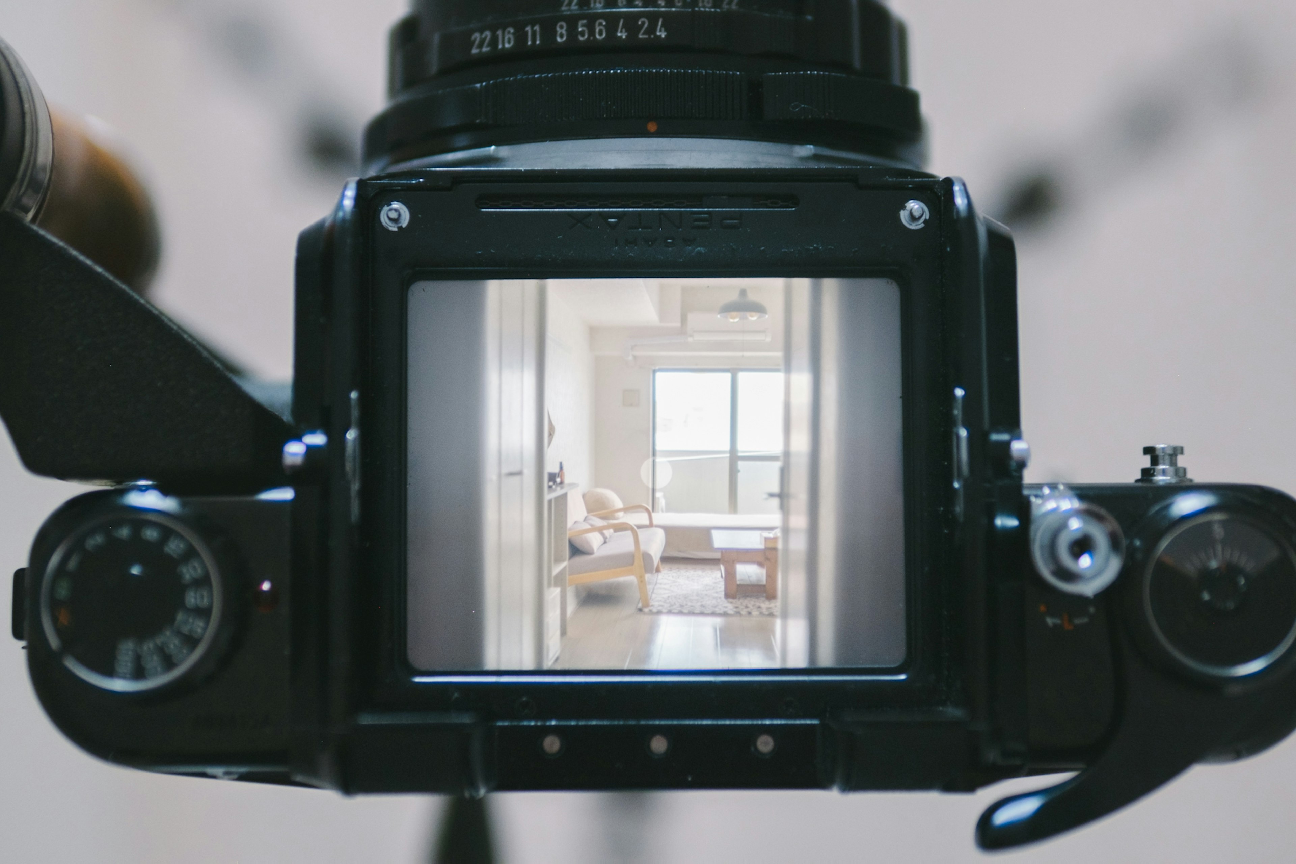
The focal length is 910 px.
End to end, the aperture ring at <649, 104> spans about three inches.
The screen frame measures three inches across.
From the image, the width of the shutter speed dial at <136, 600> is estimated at one inch.
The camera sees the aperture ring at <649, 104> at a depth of five inches.
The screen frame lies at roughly five inches from the camera.
